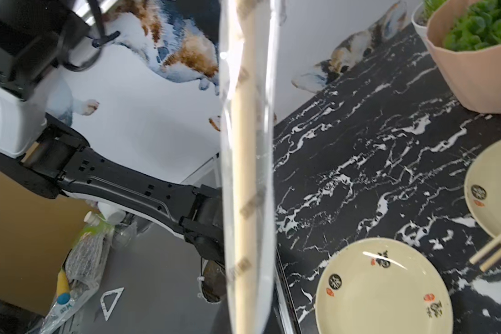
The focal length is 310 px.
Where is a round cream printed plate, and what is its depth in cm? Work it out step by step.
Pixel: (382, 302)
Endpoints: (319, 332), (448, 296)
Size in pixels = sqrt((448 - 319)^2 + (332 - 296)^2) = 134 px
Actual size: about 14.7 cm
Depth = focal length * actual size / size in pixels = 310 * 14.7 / 134 = 34.0 cm
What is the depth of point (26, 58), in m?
0.214
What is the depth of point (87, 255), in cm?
74.2
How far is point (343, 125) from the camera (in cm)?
57.8
